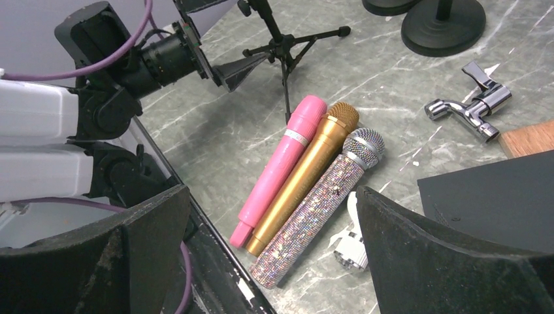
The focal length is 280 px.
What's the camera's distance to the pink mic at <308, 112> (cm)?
Estimated at 39.4 centimeters.
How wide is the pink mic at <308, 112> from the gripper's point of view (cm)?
Probably around 3.3 centimeters.
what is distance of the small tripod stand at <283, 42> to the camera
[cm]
The small tripod stand at <283, 42> sits about 42.8 centimeters away.
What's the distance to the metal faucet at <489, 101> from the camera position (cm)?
Roughly 33.3 centimeters from the viewpoint.
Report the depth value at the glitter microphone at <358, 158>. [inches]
Roughly 13.6 inches.
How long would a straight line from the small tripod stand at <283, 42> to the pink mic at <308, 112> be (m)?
Estimated: 0.122 meters.
